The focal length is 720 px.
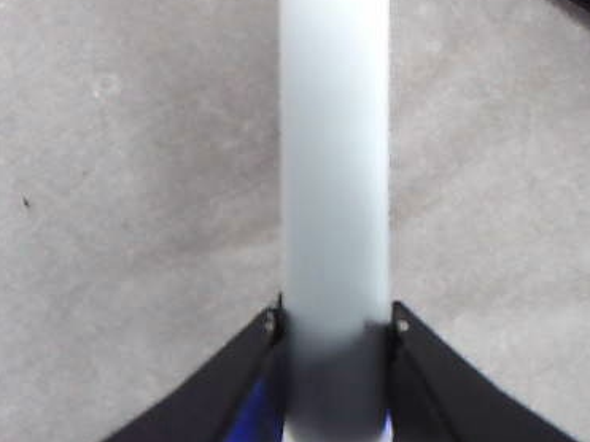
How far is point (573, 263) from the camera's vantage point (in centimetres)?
32.7

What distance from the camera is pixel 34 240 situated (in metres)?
0.335

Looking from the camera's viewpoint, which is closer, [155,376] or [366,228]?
[366,228]

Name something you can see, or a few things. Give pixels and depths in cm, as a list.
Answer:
- grey handle (336, 85): 10.9 cm

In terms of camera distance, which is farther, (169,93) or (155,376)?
(169,93)

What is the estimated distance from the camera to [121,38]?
0.363m

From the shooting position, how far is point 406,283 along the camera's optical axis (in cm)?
32.5

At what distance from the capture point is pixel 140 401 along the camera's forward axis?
314 mm

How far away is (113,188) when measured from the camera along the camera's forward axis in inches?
13.42

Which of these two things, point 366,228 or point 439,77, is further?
point 439,77

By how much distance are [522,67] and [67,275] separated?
23.9 cm

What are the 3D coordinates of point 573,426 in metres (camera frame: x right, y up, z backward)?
(0.118, -0.088, -0.308)

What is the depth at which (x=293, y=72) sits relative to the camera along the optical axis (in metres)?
0.111

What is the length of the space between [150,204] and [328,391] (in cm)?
23.3

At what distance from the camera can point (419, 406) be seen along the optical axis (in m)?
0.101

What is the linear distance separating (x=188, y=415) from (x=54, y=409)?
9.65 inches

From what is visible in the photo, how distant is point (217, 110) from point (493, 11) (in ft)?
0.496

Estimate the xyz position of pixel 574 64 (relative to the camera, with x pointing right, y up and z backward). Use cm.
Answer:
(14.1, 7.9, -35.4)
